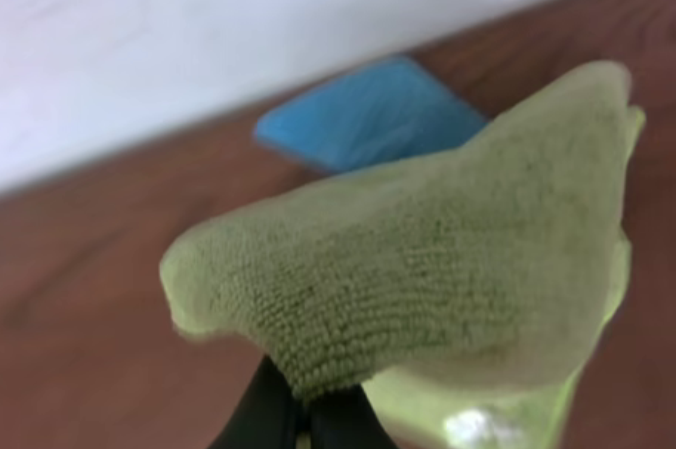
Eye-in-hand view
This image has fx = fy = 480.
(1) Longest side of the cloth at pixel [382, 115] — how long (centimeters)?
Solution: around 13.9 cm
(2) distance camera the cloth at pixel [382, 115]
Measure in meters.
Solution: around 0.299 m
